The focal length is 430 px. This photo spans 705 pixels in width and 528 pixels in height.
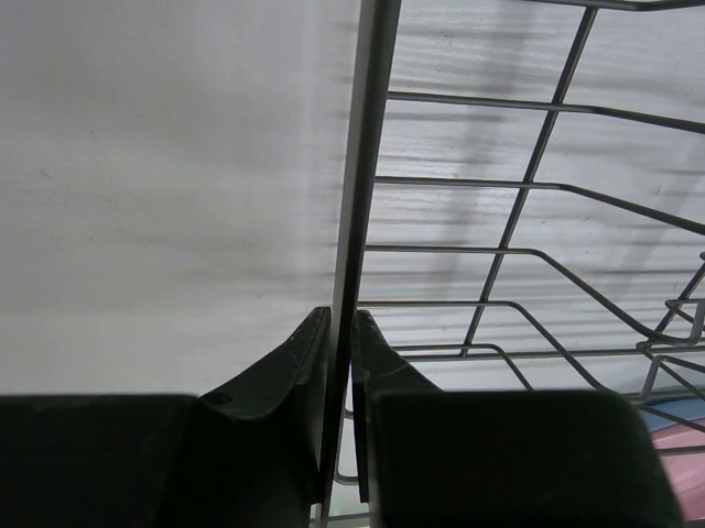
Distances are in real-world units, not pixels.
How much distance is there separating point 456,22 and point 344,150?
0.058m

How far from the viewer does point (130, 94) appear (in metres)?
0.145

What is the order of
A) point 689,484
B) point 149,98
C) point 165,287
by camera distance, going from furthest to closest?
point 689,484
point 165,287
point 149,98

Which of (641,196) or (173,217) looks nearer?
(173,217)

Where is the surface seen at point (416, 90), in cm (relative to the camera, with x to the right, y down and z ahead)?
(2.2, -6.6, 15.7)

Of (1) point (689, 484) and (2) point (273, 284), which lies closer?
(2) point (273, 284)

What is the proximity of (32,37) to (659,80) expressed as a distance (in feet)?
0.728

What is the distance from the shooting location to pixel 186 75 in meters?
0.144

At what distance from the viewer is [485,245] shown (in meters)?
0.209

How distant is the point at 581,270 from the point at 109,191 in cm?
22.8

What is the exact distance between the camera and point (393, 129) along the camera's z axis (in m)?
0.165

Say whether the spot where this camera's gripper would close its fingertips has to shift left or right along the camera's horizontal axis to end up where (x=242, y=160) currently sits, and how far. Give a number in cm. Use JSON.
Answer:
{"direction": "left", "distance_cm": 3.7}

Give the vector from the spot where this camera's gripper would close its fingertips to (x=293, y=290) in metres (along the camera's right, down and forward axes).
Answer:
(-0.025, -0.006, 0.062)

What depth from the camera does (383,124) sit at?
0.536 ft

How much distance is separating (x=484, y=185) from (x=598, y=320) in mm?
137

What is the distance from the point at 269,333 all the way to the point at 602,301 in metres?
0.186

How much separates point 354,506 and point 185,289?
289 mm

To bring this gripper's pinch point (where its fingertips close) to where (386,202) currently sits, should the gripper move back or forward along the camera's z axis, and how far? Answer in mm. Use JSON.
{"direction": "forward", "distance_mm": 36}

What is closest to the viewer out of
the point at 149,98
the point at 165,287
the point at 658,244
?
the point at 149,98

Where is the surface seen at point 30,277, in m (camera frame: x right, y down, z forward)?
(-0.142, 0.003, 0.187)

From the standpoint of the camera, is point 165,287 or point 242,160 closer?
point 242,160

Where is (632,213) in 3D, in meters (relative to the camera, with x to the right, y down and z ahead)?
(0.136, -0.028, 0.210)

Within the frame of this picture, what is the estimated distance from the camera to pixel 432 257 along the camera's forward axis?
0.688ft

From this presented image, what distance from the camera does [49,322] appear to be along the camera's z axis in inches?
8.05

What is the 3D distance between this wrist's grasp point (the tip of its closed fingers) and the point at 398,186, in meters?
0.065

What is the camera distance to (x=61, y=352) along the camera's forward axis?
218mm

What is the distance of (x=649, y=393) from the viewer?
1.007 ft
